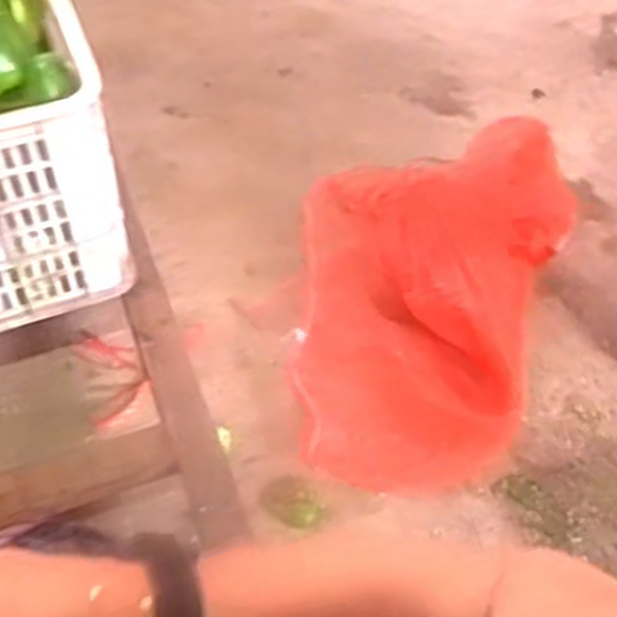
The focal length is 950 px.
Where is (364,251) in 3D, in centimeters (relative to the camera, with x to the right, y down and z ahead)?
(7.0, -7.1, 116.2)

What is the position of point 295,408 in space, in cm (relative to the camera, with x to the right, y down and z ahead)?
(-1.4, 12.0, 113.8)

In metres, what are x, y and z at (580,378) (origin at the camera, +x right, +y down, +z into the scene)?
(0.334, 0.086, 1.140)

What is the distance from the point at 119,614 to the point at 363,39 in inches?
50.09

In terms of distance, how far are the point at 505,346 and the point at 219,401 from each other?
35.0cm

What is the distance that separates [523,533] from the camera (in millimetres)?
1023

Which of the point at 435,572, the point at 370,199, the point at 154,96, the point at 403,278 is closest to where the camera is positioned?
the point at 435,572

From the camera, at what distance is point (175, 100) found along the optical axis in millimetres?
1456

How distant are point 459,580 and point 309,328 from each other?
748 mm

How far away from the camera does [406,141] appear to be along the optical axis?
1.378 meters

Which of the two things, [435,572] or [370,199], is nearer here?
[435,572]

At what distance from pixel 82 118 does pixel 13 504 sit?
1.252 ft

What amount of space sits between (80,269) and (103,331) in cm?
20.0

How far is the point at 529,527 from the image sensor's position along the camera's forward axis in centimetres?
102.3

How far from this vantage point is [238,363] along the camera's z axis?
3.899ft

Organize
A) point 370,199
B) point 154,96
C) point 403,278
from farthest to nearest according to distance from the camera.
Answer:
point 154,96 > point 370,199 > point 403,278

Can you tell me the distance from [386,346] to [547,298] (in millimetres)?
235

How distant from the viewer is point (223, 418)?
1.143m

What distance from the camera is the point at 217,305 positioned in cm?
124.4

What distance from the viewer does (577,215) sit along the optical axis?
1264mm

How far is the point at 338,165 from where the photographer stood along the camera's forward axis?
1.376 meters

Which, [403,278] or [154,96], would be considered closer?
[403,278]

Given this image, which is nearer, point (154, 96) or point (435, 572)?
point (435, 572)
